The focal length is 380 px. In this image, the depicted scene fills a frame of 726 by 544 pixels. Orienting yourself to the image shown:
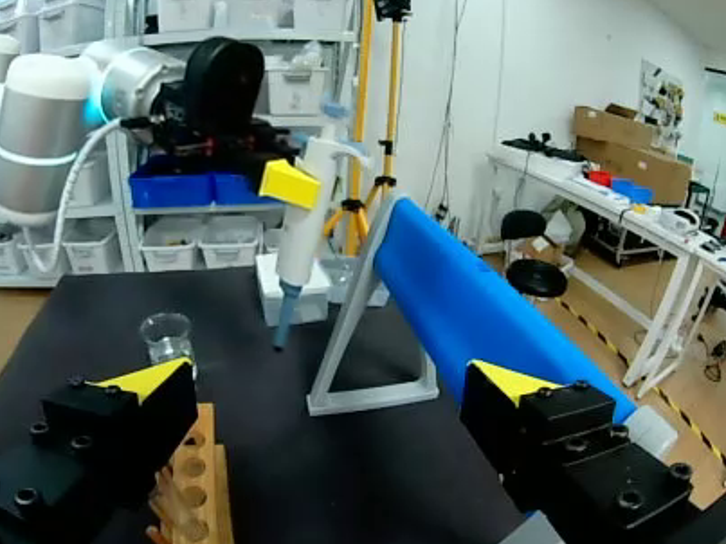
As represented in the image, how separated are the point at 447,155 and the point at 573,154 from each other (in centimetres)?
91.6

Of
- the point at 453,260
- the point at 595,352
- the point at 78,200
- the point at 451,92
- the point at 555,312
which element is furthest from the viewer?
the point at 451,92

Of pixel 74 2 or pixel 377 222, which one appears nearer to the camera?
pixel 377 222

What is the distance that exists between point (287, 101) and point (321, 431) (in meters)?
1.55

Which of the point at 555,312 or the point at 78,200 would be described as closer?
the point at 78,200

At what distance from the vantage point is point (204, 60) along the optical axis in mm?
243

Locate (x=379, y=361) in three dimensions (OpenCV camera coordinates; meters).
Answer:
(0.024, 0.128, 0.534)

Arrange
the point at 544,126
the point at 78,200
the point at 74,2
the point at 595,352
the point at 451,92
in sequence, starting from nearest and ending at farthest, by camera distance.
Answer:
the point at 74,2
the point at 78,200
the point at 595,352
the point at 451,92
the point at 544,126

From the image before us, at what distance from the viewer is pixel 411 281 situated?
0.28 m

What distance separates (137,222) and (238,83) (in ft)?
5.92

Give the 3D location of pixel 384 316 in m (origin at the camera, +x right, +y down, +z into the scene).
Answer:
(0.036, 0.073, 0.629)

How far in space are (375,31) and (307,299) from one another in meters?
2.08

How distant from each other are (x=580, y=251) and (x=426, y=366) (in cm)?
304.2

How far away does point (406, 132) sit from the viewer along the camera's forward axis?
241.3 cm

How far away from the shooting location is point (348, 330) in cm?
38.9

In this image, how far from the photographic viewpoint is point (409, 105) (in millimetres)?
2330

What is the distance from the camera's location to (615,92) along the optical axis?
2814mm

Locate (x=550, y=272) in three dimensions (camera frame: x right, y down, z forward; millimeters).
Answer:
(912, 23, 1693)

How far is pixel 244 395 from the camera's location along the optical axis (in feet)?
1.48

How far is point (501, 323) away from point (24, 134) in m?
0.41

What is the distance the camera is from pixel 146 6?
1498 mm

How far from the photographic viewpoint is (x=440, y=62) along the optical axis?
7.375 feet
